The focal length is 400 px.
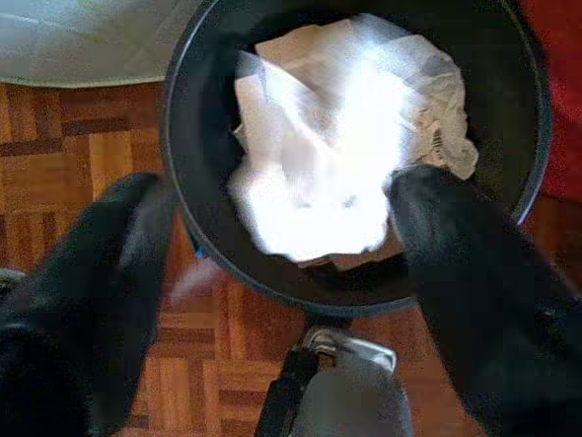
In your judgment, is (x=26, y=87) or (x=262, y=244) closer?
(x=262, y=244)

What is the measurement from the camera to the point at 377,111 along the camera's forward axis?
15.94 inches

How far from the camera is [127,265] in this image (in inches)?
2.70

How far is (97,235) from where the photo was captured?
66mm

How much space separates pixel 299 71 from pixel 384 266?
0.216 metres

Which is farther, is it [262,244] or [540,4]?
[262,244]

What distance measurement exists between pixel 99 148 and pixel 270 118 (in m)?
0.386

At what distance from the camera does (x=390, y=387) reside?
10.32 inches

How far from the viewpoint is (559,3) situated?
0.240 meters

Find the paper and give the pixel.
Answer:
(332, 169)

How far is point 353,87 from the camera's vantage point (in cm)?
41.0

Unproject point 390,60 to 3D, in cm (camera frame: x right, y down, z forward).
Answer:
(10.1, -16.1, 40.7)

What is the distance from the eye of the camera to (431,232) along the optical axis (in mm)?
80

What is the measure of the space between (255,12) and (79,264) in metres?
0.360

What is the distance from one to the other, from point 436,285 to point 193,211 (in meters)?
0.286

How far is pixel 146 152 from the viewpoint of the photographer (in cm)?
65.6

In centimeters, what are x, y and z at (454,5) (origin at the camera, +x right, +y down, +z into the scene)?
(13.5, -17.7, 33.0)

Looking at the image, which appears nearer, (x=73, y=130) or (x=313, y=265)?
(x=313, y=265)
